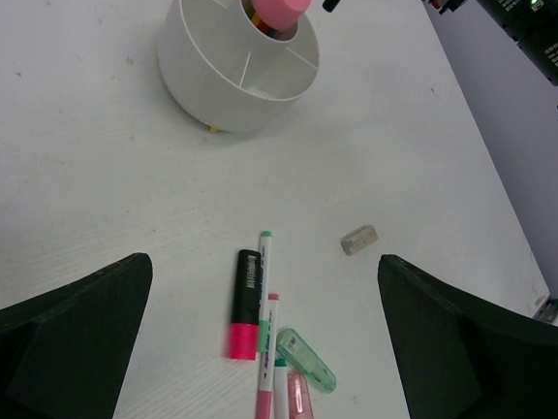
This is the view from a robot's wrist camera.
Q1. At what distance from the camera does point (52, 391) appear? A rough figure will do. Tell me briefly.
A1. Depth: 0.09 meters.

Q2. Find the depth of point (68, 277). A rough figure will do. Tell me briefly.
A2. About 0.30 meters from the camera.

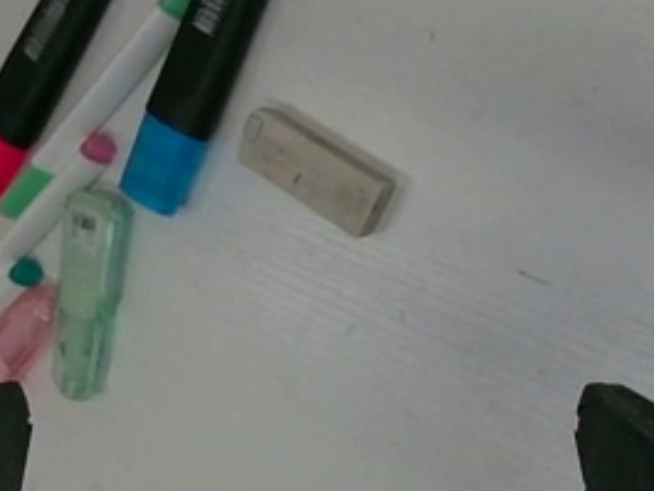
Q3. At what distance from the camera does point (596, 363) appear? A rough figure will do. Tell me briefly.
A3. Depth: 0.29 meters.

Q4. Find the depth of point (336, 11). A rough figure will do. Tell me briefly.
A4. About 0.32 meters from the camera.

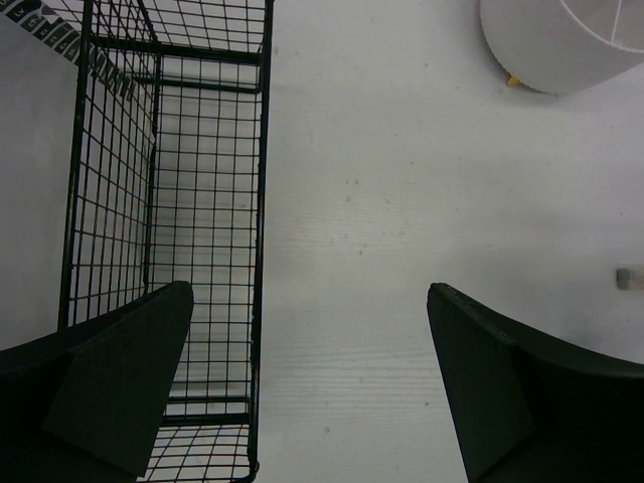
Q5. At what distance from the camera does point (168, 329) appear? A rough figure will do. Tell me briefly.
A5. Depth: 0.13 meters.

Q6. Find the depth of point (561, 190). A rough figure will do. Tell me briefly.
A6. About 0.36 meters from the camera.

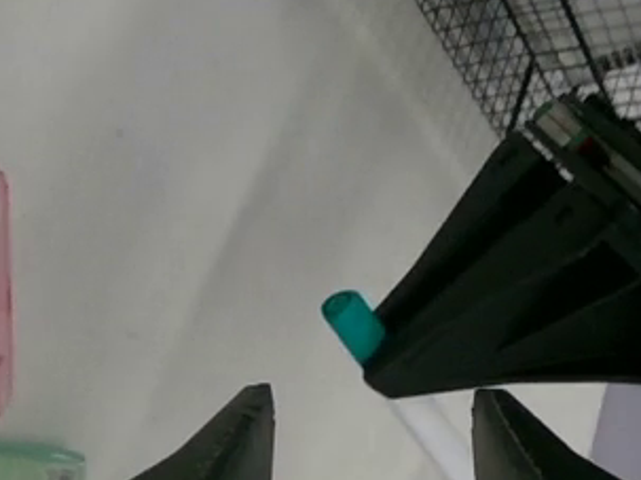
Q7. At what distance from the camera does point (117, 53) appear? A rough figure will do. Tell me briefly.
A7. Depth: 0.33 meters.

Q8. Find the depth of point (485, 68). A rough figure will do. Tell me briefly.
A8. About 0.55 meters from the camera.

